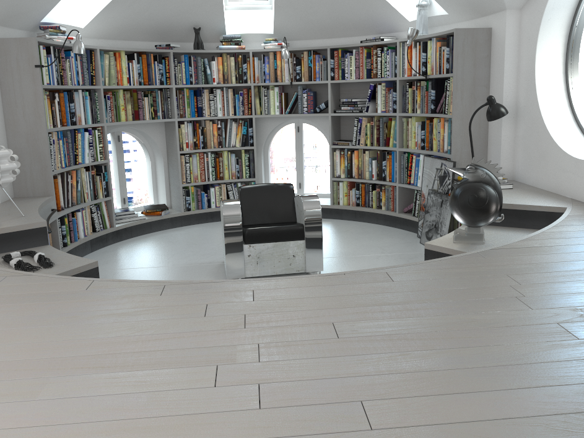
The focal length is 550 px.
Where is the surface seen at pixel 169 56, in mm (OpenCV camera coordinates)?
(-1383, -1840, 6175)

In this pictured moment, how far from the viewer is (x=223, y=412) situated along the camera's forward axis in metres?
1.47

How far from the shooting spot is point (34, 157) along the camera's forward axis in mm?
4816

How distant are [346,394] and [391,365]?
216 mm

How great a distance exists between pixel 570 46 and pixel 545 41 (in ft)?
0.70

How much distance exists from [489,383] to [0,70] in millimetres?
4652

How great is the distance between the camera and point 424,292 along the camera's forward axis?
7.46 ft

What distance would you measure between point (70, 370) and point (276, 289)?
2.98ft

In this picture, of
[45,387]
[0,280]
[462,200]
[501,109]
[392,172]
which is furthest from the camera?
[392,172]

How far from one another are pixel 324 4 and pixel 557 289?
468cm

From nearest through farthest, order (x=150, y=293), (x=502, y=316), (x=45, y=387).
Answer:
(x=45, y=387) → (x=502, y=316) → (x=150, y=293)

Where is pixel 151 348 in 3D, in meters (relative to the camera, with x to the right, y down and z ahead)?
(-0.47, 0.43, 1.86)

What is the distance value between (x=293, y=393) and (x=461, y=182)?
2.40 m

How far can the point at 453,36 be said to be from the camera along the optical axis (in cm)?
506

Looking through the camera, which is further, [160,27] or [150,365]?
[160,27]

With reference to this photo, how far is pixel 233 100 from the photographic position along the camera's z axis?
6614 mm

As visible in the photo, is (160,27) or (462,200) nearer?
(462,200)

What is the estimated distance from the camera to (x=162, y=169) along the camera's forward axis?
6723 mm

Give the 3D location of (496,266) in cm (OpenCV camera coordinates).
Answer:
(96, 22, 257)

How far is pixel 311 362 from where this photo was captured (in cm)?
173

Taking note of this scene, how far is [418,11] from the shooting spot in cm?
552

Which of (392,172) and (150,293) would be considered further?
(392,172)

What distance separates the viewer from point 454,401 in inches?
58.4
